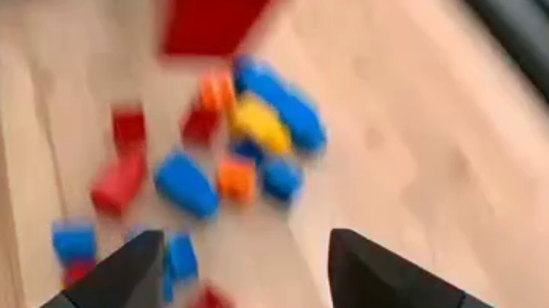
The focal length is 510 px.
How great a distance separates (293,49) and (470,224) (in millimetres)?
250

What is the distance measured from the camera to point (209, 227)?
17.36 inches

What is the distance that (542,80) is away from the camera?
56.2 cm

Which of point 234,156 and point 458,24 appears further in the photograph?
point 458,24

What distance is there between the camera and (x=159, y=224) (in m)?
0.44

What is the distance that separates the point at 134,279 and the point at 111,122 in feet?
1.42

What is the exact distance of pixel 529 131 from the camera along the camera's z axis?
0.54 m

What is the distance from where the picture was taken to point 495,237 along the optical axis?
474 mm

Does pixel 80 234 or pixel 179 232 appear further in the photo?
pixel 179 232

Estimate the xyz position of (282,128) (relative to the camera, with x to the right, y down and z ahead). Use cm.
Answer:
(0.5, -2.4, 47.6)

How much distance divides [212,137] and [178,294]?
14.8cm

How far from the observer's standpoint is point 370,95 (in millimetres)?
542

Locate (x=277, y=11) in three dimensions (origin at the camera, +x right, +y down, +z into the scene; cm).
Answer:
(0.1, -16.2, 58.6)

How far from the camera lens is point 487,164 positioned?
20.23 inches

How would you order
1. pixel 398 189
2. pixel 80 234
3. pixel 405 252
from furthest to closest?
pixel 398 189, pixel 405 252, pixel 80 234

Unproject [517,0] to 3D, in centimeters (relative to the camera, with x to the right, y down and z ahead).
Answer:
(85.1, -54.6, 194.4)

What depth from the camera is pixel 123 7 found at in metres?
0.57

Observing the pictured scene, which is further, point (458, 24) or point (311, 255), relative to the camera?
point (458, 24)

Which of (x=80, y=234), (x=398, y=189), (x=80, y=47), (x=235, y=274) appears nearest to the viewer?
(x=80, y=234)

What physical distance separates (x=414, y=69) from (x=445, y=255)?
0.688 feet

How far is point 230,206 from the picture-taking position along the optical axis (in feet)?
1.49

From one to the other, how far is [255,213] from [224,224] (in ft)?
0.10

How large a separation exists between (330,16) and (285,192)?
251 mm
